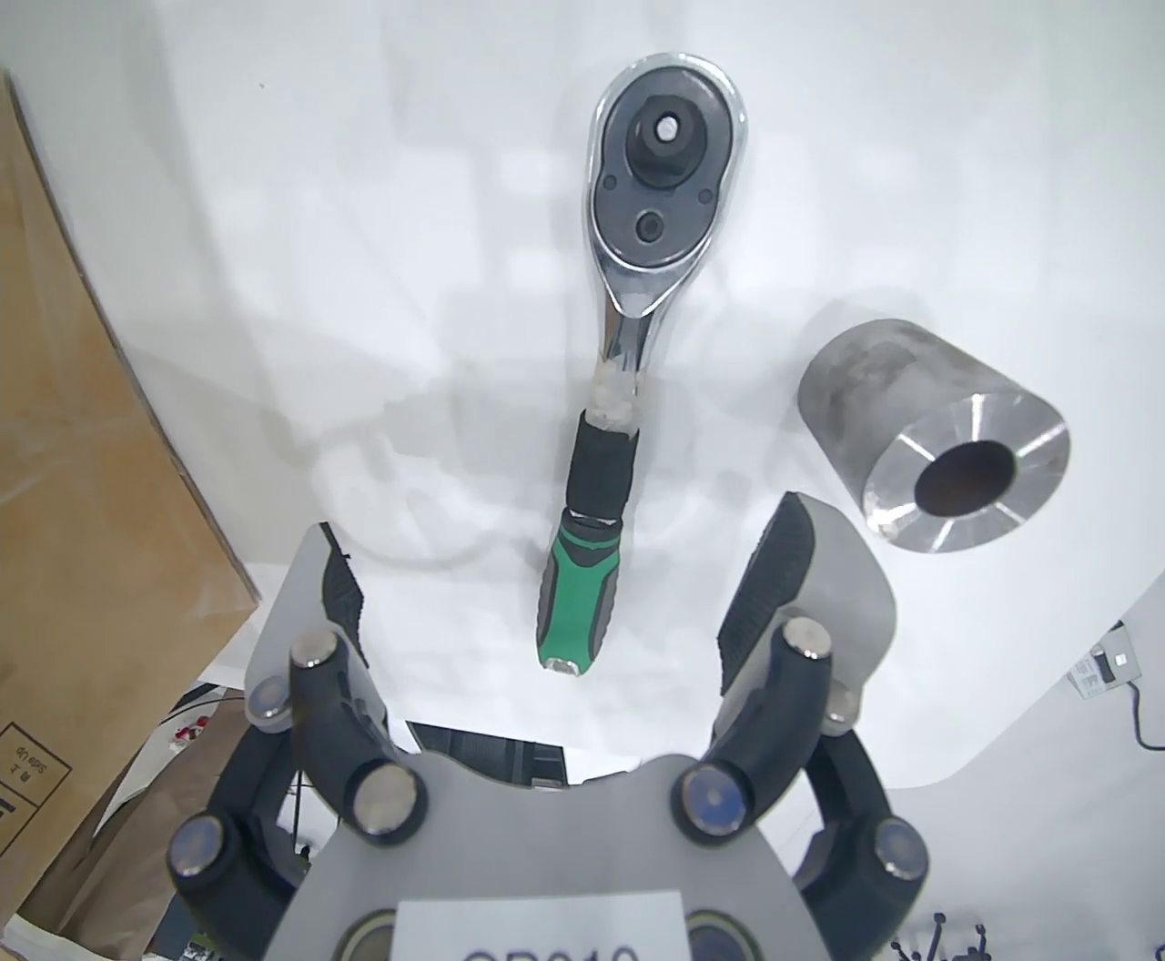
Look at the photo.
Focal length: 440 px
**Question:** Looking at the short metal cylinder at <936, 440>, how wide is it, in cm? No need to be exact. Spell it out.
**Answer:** four centimetres

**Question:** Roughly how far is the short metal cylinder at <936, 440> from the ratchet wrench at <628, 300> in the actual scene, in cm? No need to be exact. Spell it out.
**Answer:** seven centimetres

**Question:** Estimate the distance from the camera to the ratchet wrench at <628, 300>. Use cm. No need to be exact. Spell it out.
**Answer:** ten centimetres

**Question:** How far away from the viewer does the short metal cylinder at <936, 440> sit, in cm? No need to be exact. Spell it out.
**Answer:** eight centimetres

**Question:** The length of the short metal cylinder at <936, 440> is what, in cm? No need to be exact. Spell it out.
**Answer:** six centimetres

